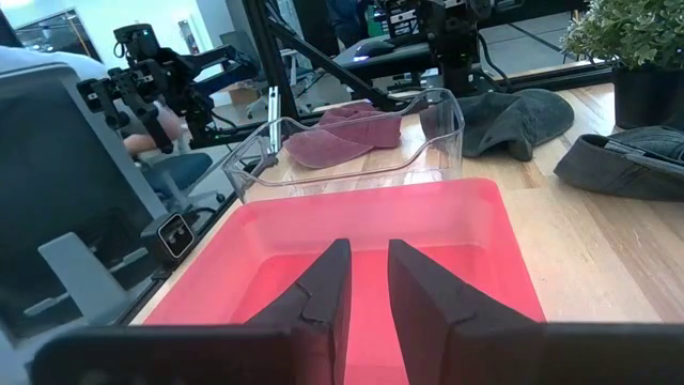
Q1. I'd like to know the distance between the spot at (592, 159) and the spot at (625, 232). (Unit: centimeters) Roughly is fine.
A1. My estimate is 8 cm.

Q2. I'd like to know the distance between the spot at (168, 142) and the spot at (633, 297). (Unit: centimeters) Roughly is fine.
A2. My estimate is 75 cm.

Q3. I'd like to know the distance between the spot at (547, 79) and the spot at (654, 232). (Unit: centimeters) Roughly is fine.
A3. My estimate is 45 cm.

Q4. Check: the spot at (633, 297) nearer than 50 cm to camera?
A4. Yes

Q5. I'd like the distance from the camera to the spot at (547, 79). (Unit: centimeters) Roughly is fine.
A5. 65 cm.

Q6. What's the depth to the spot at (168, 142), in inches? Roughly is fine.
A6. Maybe 28 in.

